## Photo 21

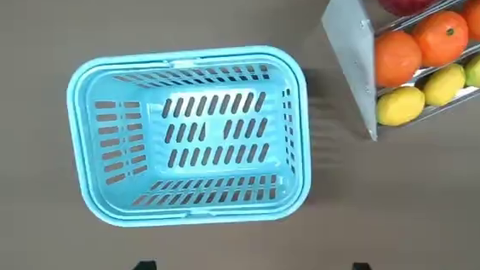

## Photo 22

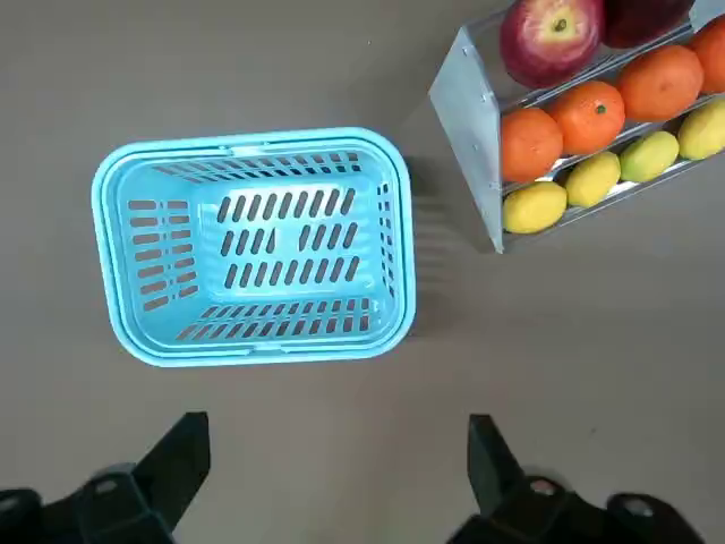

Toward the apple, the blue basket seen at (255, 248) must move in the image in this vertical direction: up.
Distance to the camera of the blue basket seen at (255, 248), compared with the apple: farther.
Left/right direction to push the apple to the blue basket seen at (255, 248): left.
